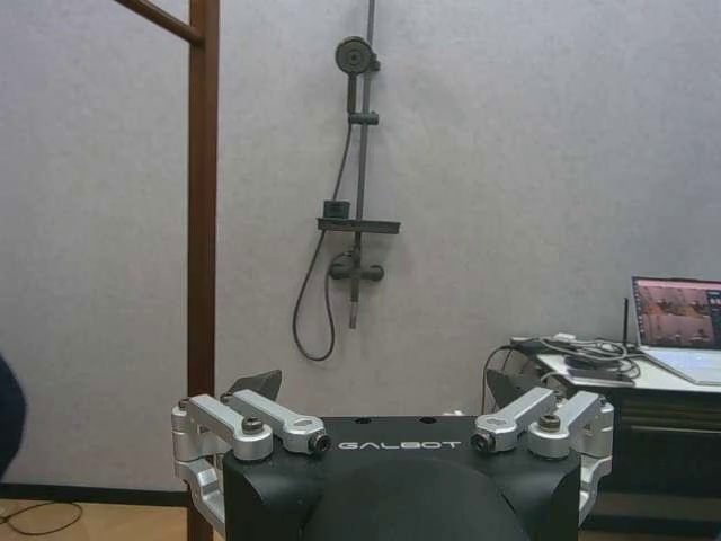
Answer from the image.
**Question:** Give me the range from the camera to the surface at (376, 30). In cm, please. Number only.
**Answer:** 150.8

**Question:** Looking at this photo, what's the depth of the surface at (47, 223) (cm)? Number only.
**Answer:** 157.8

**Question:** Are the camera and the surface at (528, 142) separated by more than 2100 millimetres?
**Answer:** No.

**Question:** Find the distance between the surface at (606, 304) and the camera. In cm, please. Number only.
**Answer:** 158.9

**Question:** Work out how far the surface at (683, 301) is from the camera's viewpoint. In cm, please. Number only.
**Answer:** 139.5

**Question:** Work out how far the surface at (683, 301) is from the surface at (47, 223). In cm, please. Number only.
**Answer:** 216.9

